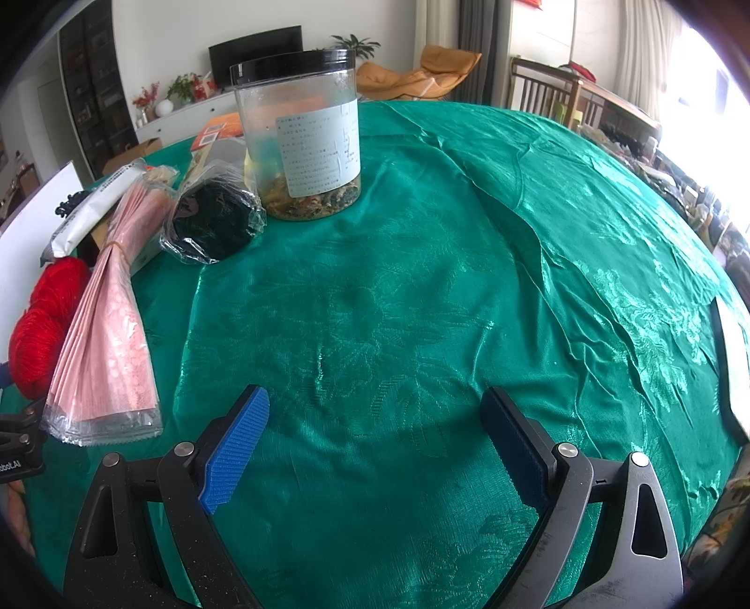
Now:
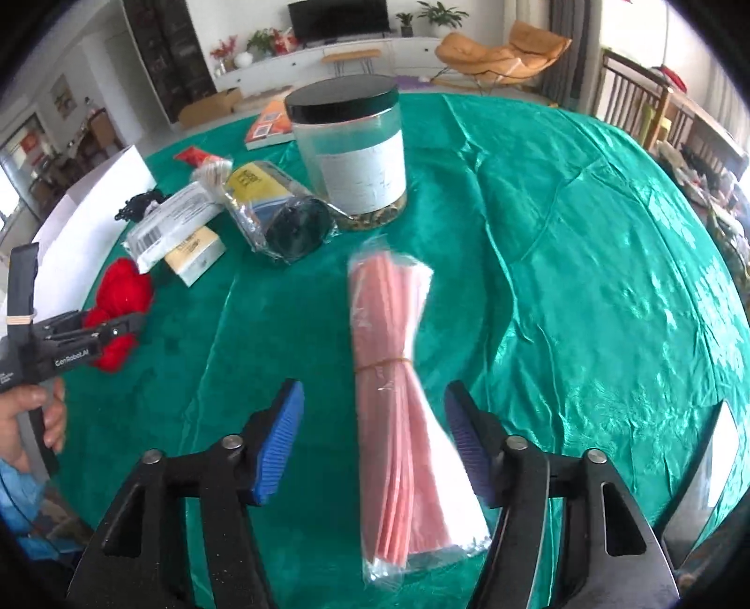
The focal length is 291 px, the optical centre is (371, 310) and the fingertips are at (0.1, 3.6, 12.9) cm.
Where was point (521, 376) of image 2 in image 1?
[570, 295]
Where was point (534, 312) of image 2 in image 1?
[549, 245]
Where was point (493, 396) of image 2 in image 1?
[558, 316]
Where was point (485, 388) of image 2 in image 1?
[549, 309]
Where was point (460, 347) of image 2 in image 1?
[506, 280]
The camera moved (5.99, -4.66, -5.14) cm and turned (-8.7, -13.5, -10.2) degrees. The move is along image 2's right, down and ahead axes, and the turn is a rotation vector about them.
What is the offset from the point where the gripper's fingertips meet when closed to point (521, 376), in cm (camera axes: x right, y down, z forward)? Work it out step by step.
Same point in image 1: (570, 295)
Lens distortion: too large to triangulate
Estimated depth ≈ 16.8 cm
Right of the camera ≈ 9.8 cm
Down from the camera ≈ 4.3 cm
Offset = (right, down, depth) - fingertips = (9.8, 4.3, 16.8) - (0.1, 3.6, 12.9) = (9.7, 0.7, 3.9) cm
Between the fingers? no
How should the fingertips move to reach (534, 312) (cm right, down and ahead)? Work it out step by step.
Same point in image 1: (549, 245)
Lens distortion: too large to triangulate
Estimated depth ≈ 19.0 cm
Right of the camera ≈ 12.0 cm
Down from the camera ≈ 0.1 cm
Offset = (right, down, depth) - fingertips = (12.0, 0.1, 19.0) - (0.1, 3.6, 12.9) = (11.9, -3.5, 6.1) cm
Between the fingers? no
